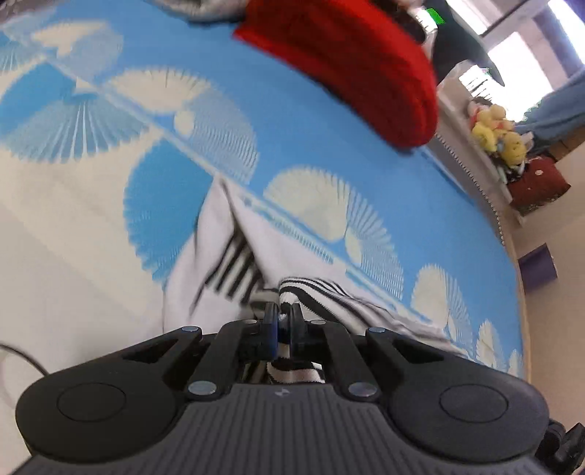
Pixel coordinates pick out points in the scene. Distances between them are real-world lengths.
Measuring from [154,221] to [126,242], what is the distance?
0.034 m

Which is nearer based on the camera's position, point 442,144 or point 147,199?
point 147,199

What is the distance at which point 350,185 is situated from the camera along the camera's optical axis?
0.426 meters

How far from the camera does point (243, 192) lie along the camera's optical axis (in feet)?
0.991

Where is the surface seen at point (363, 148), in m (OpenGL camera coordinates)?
(0.160, 0.193, -0.514)

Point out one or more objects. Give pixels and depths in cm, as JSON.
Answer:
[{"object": "small black-and-white striped garment", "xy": [234, 270], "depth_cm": 25.1}]

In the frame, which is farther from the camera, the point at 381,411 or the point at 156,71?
the point at 156,71

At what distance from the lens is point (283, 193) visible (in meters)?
0.336

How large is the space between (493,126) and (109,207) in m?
1.456

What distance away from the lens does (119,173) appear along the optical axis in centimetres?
22.7

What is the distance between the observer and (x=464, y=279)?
0.533 metres

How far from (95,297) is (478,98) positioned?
1952mm

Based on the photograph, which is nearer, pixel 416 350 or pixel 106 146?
pixel 416 350

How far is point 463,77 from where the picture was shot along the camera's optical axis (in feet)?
4.330

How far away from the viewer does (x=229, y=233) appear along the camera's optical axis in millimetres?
261

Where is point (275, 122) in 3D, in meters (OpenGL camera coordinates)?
(-0.015, 0.190, -0.397)

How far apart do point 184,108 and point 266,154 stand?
12.9 cm

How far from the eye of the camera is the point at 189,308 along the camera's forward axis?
0.213 metres
